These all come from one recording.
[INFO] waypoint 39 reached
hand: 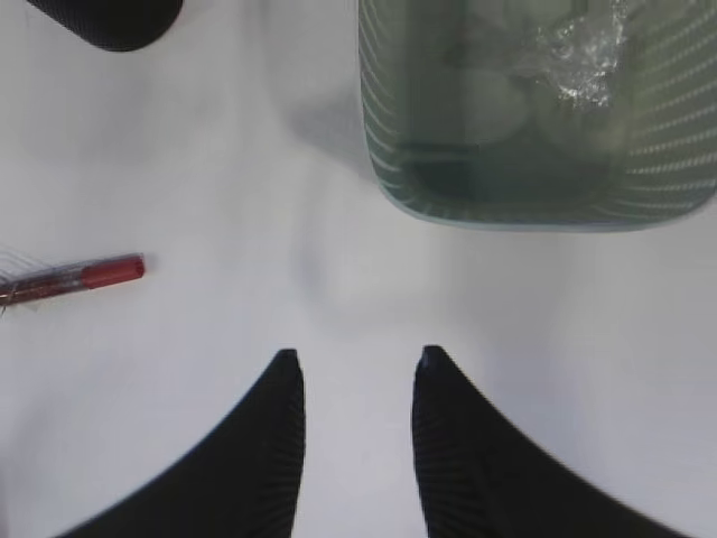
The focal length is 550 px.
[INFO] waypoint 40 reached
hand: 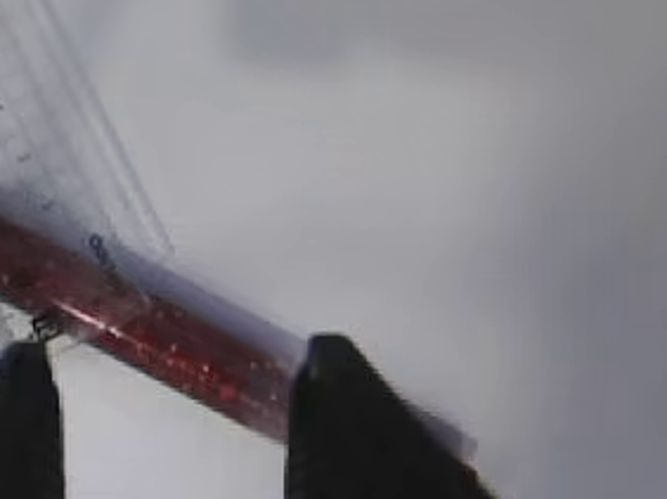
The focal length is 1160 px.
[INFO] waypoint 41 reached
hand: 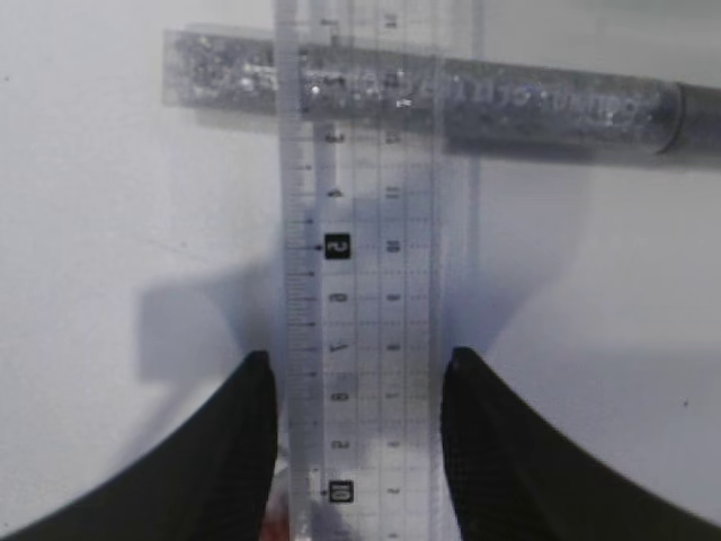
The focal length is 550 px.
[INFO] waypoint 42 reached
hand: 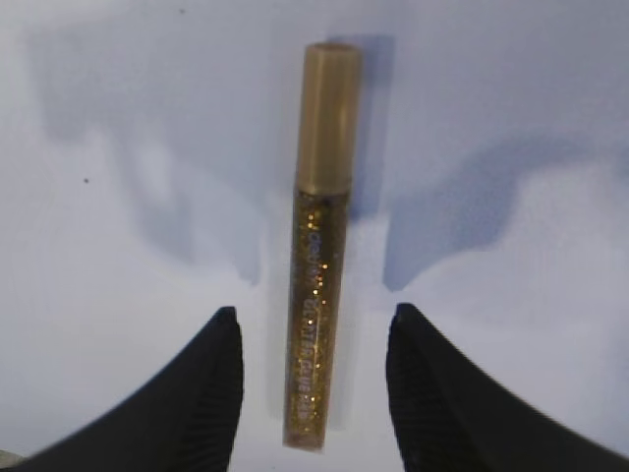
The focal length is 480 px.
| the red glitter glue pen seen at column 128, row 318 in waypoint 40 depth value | 219 mm |
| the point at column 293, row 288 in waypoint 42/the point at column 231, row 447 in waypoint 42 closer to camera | The point at column 231, row 447 in waypoint 42 |
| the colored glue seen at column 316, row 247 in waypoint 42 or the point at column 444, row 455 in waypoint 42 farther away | The colored glue seen at column 316, row 247 in waypoint 42 |
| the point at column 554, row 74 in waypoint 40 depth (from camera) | 225 mm |
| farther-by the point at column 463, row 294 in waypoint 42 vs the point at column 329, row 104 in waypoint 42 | 31 mm |
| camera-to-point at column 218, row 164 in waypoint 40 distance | 224 mm |
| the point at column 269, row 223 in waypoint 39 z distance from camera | 326 mm |
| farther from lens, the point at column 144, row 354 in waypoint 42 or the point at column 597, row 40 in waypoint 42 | The point at column 144, row 354 in waypoint 42 |
